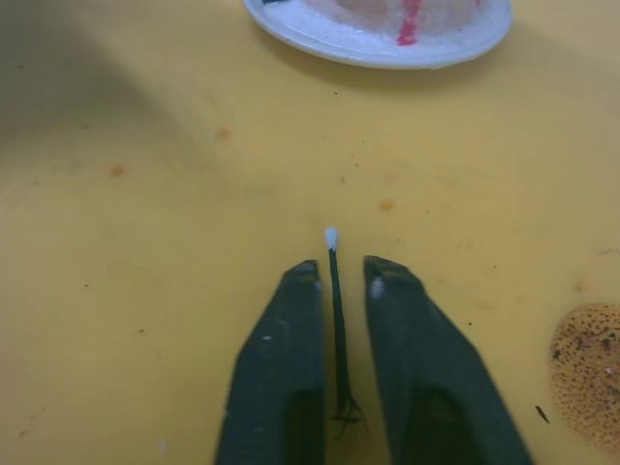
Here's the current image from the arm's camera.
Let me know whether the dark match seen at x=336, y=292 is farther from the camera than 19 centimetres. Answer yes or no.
No
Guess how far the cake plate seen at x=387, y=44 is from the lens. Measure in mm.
143 millimetres
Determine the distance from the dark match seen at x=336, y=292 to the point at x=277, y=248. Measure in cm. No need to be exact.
2 centimetres
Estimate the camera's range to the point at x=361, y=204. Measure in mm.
114 millimetres
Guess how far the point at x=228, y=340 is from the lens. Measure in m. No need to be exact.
0.09 metres
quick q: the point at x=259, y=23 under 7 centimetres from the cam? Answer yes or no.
No
